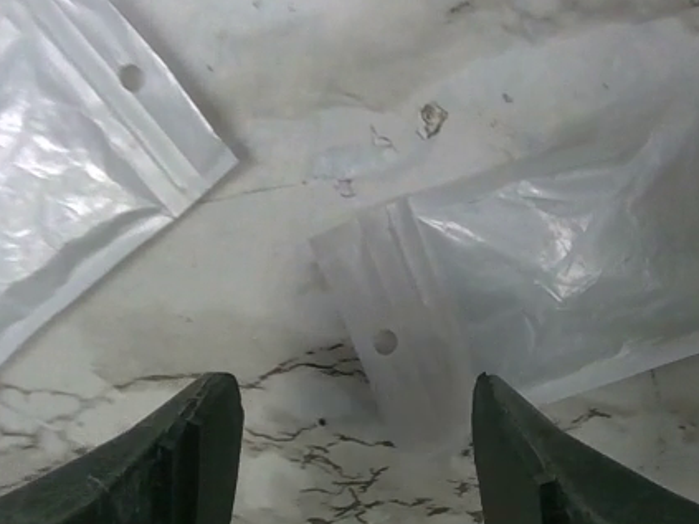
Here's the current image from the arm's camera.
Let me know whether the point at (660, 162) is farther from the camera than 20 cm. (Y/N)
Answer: N
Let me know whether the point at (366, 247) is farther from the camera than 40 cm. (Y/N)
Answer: N
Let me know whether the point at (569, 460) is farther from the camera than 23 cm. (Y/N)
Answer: N
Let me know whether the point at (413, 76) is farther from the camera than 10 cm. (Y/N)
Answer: Y
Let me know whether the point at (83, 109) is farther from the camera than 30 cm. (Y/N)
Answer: N
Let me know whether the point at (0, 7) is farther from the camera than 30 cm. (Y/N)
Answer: N
